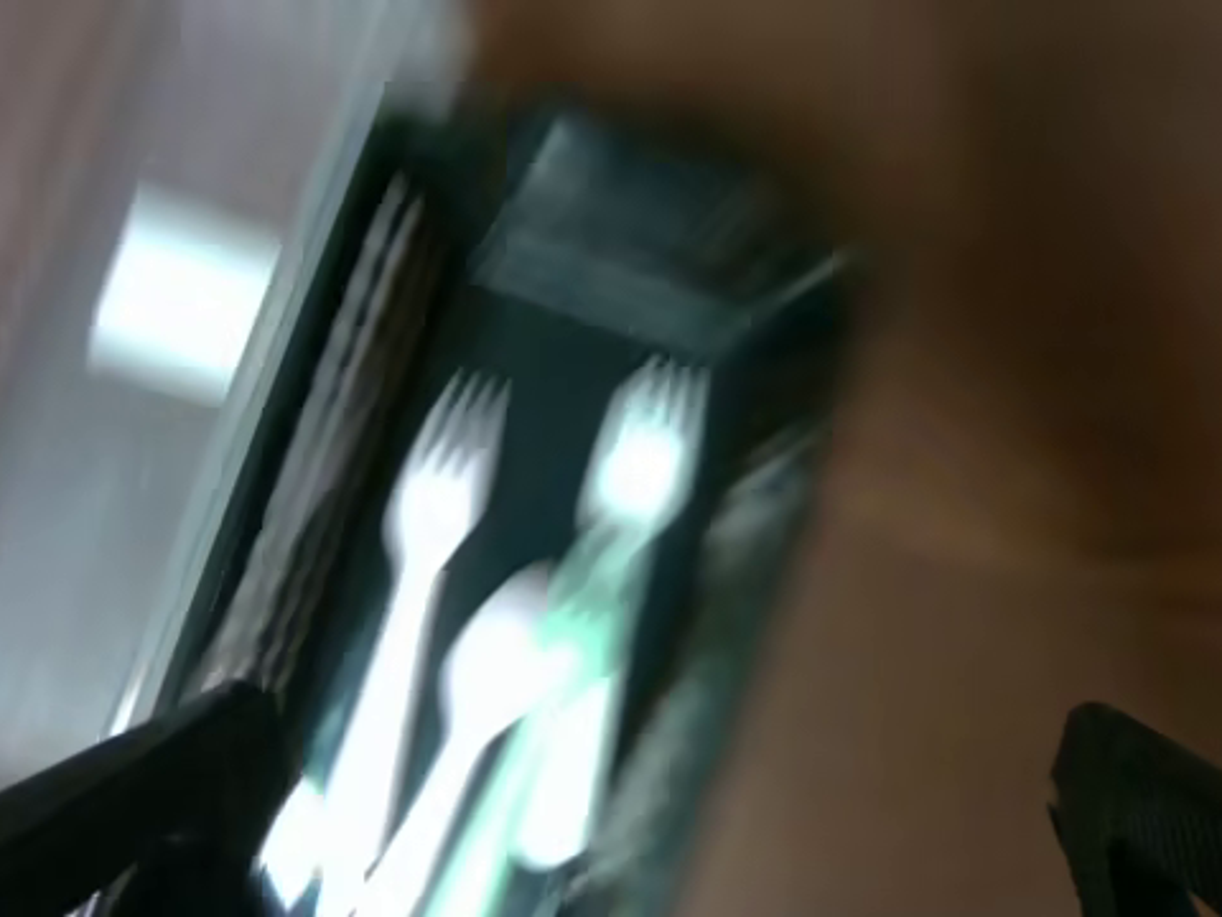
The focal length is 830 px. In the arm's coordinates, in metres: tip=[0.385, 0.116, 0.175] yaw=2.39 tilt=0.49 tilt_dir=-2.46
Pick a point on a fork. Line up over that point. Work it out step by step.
Fork: at (441, 495)
Where the gripper would land: (624, 593)
Offset right in the picture ≈ -0.060 m
Offset up in the picture ≈ 0.032 m
Picture right, in the arm's axes = (cos(yaw), sin(yaw)) = (cos(2.39), sin(2.39)) = (-0.731, 0.683)
Picture up, in the arm's axes = (-sin(yaw), cos(yaw)) = (-0.683, -0.731)
Move = offset right · picture right + offset up · picture up = -0.060 · (-0.731, 0.683) + 0.032 · (-0.683, -0.731) = (0.022, -0.064) m
Target = tip + move = (0.385, 0.116) + (0.022, -0.064) = (0.407, 0.052) m
Distance to move = √(0.022² + (-0.064)²) = 0.068 m
Lined up before the move (within 0.02 m)? 0.068 ≥ 0.02, so no
